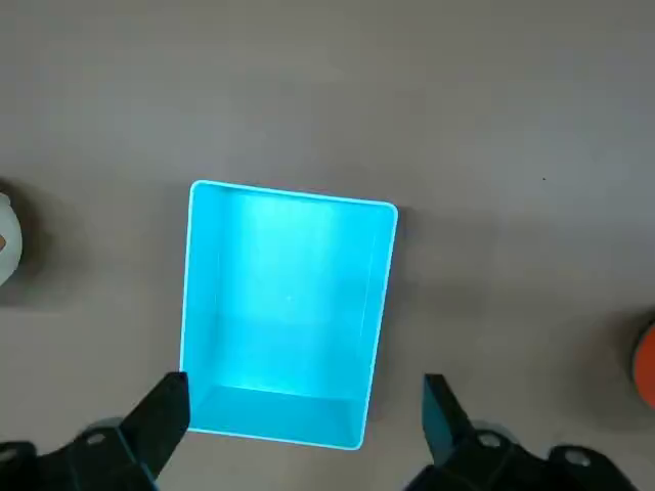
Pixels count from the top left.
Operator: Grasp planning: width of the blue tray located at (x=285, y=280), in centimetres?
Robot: 24.2
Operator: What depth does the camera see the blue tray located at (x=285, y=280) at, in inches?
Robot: 22.6
